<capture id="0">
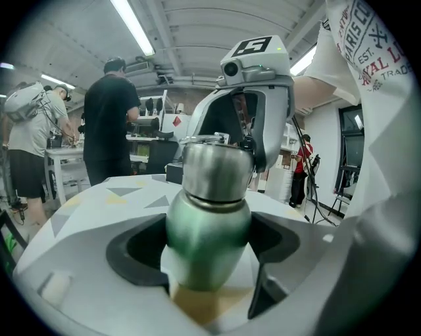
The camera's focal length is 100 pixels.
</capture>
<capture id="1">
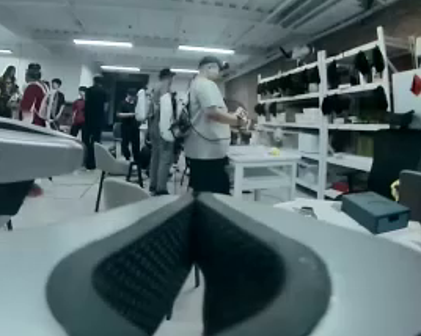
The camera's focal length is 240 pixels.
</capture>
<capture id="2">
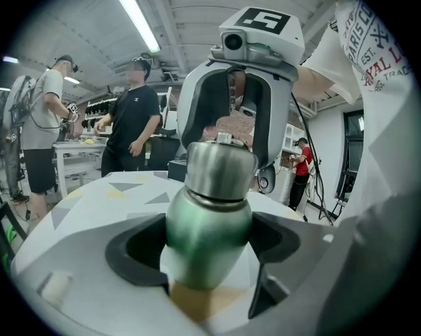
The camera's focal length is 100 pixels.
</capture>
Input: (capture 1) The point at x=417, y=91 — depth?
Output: 1.65 m.
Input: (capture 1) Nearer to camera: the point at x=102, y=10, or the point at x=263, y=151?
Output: The point at x=263, y=151.
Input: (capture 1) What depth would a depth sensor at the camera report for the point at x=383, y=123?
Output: 2.06 m.
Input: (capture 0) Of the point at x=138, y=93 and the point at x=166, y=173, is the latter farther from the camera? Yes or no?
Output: No.
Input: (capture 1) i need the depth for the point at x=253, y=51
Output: 4.46 m.
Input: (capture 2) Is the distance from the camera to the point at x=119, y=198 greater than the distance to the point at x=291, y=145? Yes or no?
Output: No.
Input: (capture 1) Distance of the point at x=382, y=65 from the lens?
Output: 1.89 m.
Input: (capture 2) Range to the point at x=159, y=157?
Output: 1.59 m.
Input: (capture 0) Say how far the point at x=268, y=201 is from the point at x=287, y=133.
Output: 2.82 m.
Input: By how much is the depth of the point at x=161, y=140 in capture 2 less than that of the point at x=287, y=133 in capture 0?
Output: 0.54 m.
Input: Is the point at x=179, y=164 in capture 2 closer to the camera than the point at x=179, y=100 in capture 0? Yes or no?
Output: Yes.
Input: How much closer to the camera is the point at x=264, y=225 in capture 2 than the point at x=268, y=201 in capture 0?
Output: 0.24 m.
